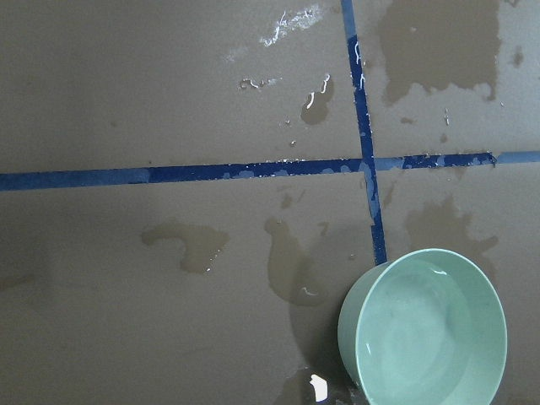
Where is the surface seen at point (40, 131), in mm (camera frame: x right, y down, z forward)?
(-135, -43, 230)

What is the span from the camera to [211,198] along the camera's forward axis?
258 millimetres

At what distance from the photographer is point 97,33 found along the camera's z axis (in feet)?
0.81

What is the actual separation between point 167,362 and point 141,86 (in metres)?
0.17

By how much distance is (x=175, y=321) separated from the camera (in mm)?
244

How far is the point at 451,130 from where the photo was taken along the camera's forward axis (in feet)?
1.07

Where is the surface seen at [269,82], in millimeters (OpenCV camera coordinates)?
(-1, -87, 280)

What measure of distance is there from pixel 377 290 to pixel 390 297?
0.043 ft

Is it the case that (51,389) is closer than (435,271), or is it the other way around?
(51,389)

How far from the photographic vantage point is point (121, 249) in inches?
9.36

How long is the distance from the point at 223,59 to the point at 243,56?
0.01 meters

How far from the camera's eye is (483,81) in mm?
344

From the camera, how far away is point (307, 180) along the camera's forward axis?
0.924 feet

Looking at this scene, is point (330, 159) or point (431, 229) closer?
point (330, 159)

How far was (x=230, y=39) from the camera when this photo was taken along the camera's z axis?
27.4cm

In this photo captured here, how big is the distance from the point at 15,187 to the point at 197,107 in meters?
0.12

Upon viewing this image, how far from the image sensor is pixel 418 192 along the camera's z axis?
1.021 feet

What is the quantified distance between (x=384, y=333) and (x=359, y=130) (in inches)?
5.96

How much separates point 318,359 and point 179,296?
10.6 cm

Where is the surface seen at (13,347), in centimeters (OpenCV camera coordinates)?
(-14.2, 7.9, 21.5)

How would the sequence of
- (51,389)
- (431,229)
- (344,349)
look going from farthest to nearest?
(431,229), (344,349), (51,389)

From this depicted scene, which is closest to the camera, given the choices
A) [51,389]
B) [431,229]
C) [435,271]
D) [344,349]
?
[51,389]

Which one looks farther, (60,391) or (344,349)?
(344,349)
